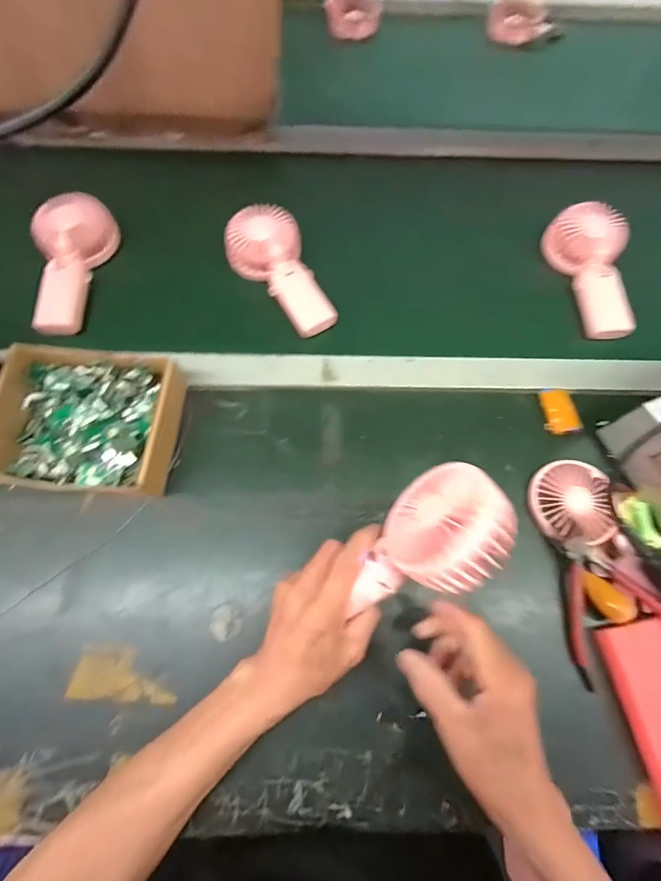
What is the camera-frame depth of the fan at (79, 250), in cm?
49.8
